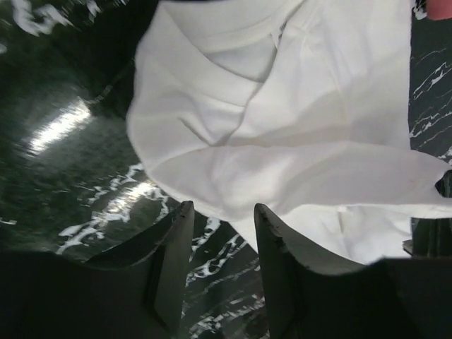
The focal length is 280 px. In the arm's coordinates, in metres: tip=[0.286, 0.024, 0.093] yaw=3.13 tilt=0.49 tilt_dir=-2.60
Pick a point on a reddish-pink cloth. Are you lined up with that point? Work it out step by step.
Reddish-pink cloth: pixel (438, 14)
Going straight down, the gripper lands at: (186, 150)
Offset right in the image ≈ 0.215 m
Offset up in the image ≈ 0.081 m
Image right, in the arm's axes = (cos(yaw), sin(yaw)) = (cos(3.13), sin(3.13)) = (-1.000, 0.012)
Image up, in the arm's axes = (-sin(yaw), cos(yaw)) = (-0.012, -1.000)
Move = offset right · image right + offset up · image up = 0.215 · (-1.000, 0.012) + 0.081 · (-0.012, -1.000) = (-0.216, -0.078) m
Goal = tip + move = (0.286, 0.024) + (-0.216, -0.078) = (0.070, -0.054) m
Distance to move = √((-0.216)² + (-0.078)²) = 0.230 m
Lined up (within 0.02 m)? 0.230 ≥ 0.02, so no
